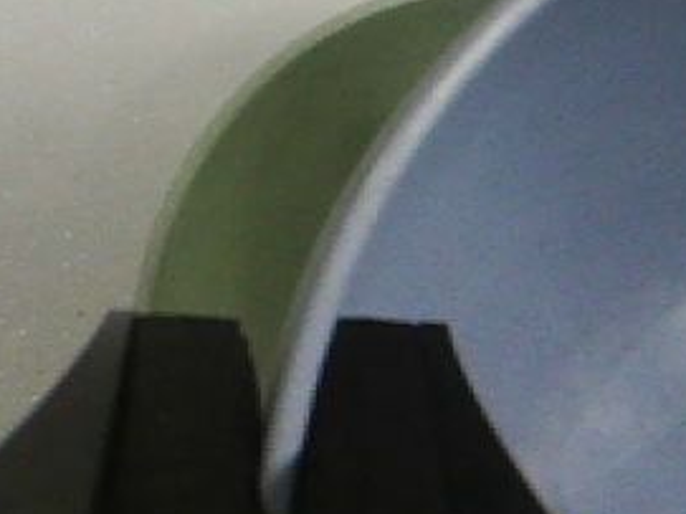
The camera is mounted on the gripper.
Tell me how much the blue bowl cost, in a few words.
Can't tell from the photo.
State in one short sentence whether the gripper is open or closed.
The gripper is mostly closed, with the blue bowl's rim between its fingers.
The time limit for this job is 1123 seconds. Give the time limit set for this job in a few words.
1123 seconds
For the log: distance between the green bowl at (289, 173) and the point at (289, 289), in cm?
2.3 centimeters
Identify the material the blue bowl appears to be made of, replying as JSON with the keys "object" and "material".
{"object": "blue bowl", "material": "plastic"}
